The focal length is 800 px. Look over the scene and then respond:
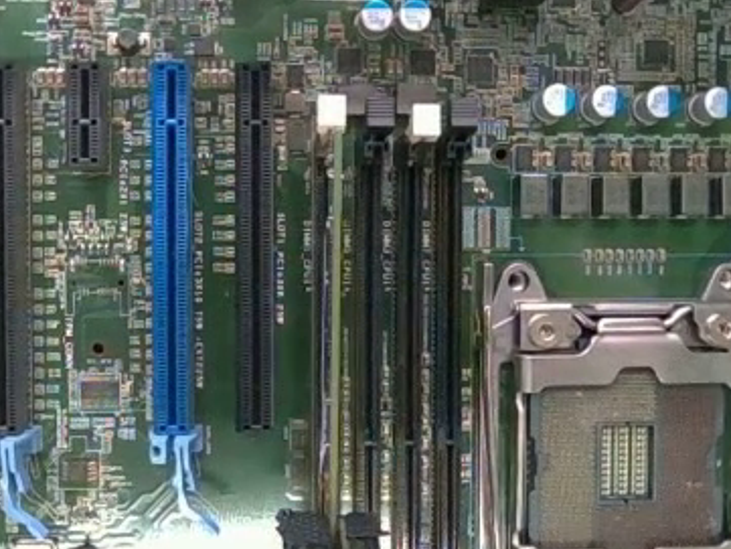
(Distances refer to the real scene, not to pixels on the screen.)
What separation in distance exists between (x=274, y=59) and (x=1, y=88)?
6.7cm

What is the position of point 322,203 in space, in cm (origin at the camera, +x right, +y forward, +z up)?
(-1.1, 20.2, 1.8)

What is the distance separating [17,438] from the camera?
0.184 m

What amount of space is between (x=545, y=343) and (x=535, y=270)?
0.063 ft

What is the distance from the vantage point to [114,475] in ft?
0.646

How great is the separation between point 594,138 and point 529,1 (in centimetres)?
3.9

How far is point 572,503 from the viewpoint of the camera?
8.22 inches

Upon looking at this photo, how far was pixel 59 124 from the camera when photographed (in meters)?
0.195

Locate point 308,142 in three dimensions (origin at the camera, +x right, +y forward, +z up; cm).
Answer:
(-1.5, 20.2, 3.3)

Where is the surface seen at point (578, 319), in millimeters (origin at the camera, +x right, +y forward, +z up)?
(54, 207, -11)

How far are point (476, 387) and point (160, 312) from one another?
8.2 centimetres

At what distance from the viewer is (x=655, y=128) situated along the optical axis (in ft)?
0.701

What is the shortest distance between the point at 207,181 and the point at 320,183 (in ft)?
0.094

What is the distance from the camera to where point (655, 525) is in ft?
0.694

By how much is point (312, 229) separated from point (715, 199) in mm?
103

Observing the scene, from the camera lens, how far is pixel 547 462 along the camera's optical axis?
0.208 meters

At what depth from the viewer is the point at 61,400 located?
0.642 feet

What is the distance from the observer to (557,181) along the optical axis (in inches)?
8.16
